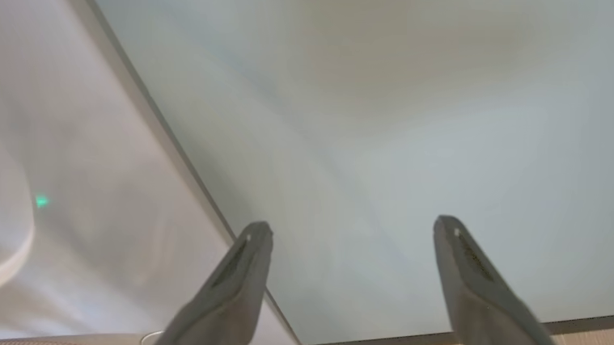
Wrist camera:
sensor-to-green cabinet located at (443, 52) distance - 18.7 centimeters.
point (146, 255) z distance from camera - 31.6 centimeters.
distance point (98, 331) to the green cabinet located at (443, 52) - 41.6 centimeters.
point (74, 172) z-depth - 25.8 centimeters.
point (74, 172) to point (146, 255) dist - 8.8 centimeters.
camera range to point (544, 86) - 19.5 centimeters.
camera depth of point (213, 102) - 21.6 centimeters.
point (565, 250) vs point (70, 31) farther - Point (565, 250).
